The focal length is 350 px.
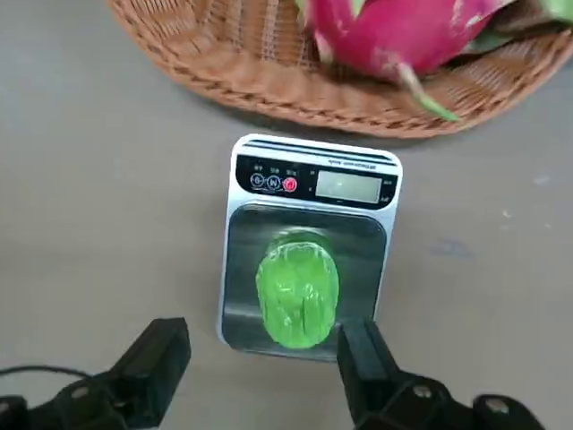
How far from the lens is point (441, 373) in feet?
1.17

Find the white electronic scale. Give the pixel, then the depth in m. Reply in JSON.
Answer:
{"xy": [223, 296], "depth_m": 0.321}

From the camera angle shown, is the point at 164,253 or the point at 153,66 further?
the point at 164,253

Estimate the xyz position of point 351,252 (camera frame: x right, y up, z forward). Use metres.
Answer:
(0.055, -0.030, 0.308)

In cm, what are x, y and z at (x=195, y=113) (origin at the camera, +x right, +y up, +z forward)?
(-8.4, 9.5, 31.1)

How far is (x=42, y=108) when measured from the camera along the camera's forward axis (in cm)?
31.7

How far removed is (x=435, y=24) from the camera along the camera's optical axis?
0.19 m

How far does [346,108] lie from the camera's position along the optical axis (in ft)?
0.80

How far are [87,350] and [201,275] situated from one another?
0.510 feet

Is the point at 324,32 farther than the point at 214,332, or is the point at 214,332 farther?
the point at 214,332

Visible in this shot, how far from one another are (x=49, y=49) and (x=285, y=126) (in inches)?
8.69

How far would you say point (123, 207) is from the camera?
33.2 centimetres

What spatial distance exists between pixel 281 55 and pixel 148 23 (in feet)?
0.34

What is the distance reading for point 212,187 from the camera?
1.063ft

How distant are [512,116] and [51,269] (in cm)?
46.2

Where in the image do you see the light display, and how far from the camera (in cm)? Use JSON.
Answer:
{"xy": [347, 186], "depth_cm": 29.9}

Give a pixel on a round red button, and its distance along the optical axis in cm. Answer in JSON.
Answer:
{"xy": [289, 184], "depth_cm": 30.1}

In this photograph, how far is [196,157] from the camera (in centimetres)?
31.9

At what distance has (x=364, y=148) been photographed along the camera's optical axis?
293mm
